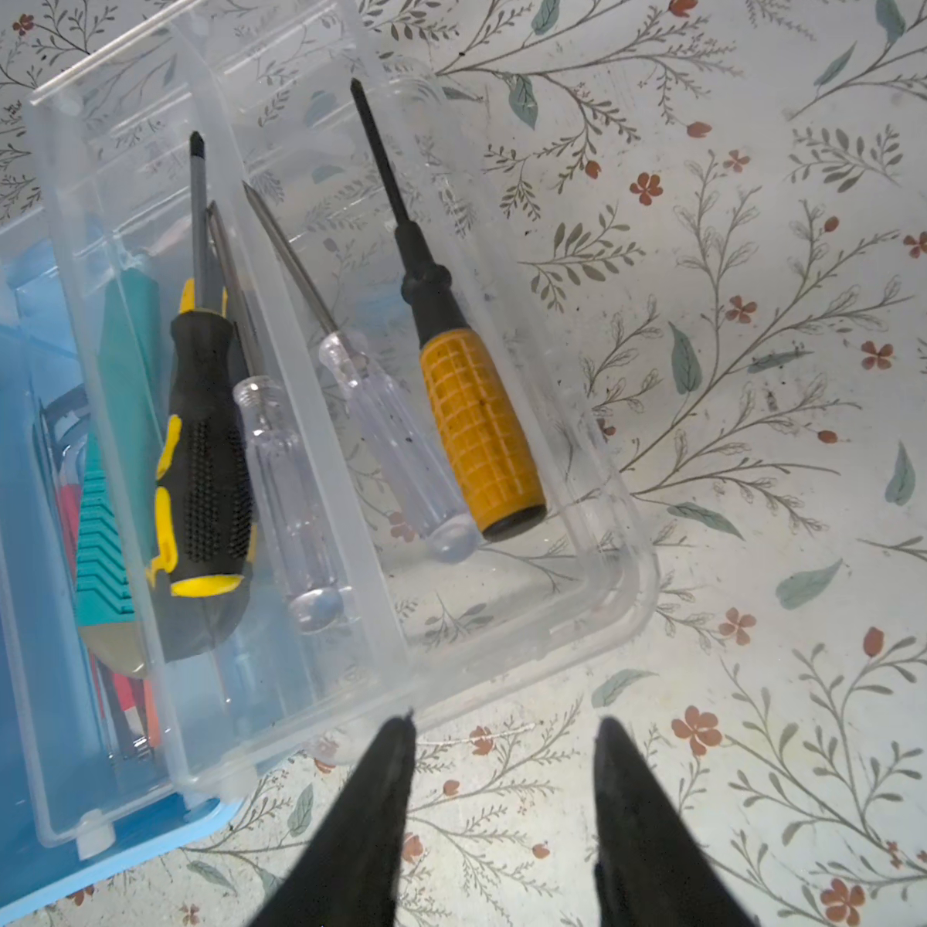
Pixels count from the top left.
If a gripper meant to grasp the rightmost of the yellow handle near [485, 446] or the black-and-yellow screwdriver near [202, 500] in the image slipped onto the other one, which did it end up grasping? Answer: The black-and-yellow screwdriver
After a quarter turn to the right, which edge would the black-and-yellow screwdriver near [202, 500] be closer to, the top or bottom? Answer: Top
